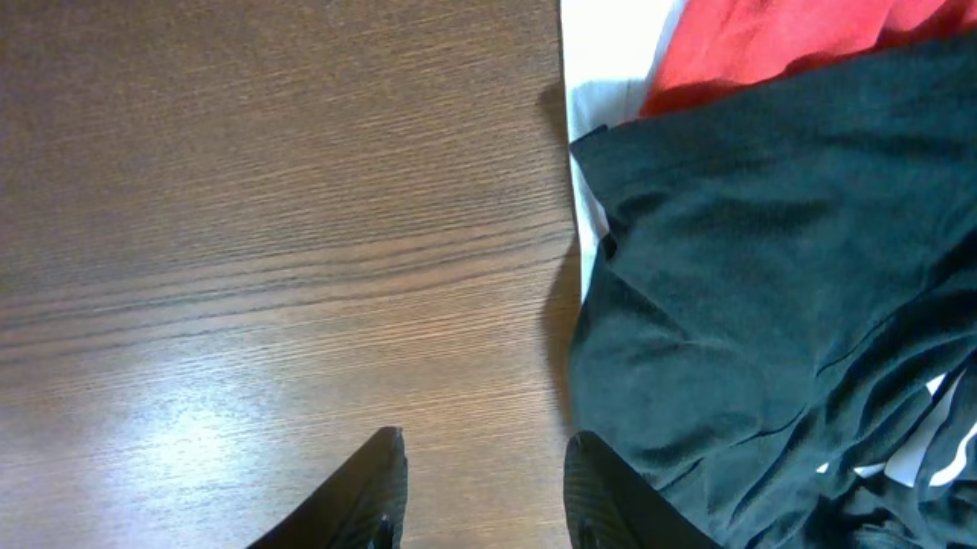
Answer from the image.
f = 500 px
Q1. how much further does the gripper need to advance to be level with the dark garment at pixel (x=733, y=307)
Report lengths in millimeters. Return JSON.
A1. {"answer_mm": 109}

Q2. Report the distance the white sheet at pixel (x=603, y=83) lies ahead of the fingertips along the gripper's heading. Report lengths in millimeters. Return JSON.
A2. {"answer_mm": 146}

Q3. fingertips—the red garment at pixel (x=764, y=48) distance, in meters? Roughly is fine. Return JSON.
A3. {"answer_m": 0.19}

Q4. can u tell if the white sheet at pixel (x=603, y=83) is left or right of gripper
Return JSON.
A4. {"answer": "right"}

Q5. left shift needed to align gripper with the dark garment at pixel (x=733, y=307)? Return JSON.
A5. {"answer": false}

